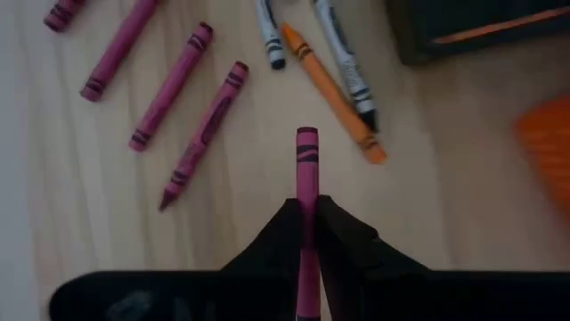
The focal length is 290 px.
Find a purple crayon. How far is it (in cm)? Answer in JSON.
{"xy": [200, 39], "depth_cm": 16.0}
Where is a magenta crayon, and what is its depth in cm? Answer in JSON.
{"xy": [137, 19], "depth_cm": 16.4}
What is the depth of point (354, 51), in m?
0.161
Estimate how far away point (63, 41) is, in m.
0.167
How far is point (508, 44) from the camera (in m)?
0.158
